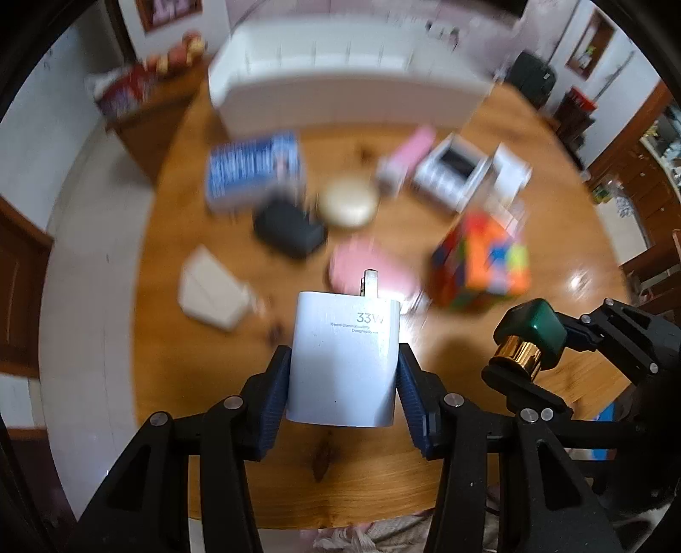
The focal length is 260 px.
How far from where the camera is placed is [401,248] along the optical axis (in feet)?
0.70

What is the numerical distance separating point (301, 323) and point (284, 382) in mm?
25

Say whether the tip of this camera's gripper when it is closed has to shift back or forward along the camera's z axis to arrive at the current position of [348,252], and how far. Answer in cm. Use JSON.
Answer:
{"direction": "forward", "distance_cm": 6.1}

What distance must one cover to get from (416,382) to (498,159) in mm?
287

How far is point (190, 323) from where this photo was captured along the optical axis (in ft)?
0.59

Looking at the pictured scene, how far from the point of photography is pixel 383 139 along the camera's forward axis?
0.841ft

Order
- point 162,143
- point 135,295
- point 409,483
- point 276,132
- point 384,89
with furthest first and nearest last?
point 162,143 → point 276,132 → point 384,89 → point 135,295 → point 409,483

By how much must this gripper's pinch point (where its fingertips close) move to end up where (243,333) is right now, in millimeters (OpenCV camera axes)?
(-72, 1, 52)

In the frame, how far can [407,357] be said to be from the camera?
101 mm

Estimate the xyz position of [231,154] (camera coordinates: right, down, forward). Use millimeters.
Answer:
(-96, -114, 196)

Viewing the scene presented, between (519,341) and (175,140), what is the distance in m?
0.40

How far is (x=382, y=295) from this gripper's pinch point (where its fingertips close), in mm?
67

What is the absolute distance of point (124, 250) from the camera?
2.928 feet

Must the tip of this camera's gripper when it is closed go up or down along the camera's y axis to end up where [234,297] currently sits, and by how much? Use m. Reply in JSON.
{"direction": "up", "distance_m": 0.026}

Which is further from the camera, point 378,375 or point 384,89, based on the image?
point 384,89

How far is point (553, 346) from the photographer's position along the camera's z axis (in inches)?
4.32

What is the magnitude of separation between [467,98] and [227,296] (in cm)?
31.9

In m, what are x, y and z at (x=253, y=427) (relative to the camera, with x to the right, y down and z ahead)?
(-0.026, 0.042, 0.066)

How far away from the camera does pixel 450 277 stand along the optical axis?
18.1 centimetres

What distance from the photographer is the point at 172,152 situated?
0.788ft

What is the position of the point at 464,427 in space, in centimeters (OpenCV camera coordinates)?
(3.5, 4.1, 6.0)

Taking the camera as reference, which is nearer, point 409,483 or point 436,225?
point 409,483

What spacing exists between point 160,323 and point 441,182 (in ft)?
0.89

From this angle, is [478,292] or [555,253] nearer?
[478,292]

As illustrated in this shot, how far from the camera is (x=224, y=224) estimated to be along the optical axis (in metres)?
0.21

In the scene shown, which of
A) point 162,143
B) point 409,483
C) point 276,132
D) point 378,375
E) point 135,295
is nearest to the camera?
point 378,375

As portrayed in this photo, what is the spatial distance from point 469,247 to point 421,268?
0.06 metres
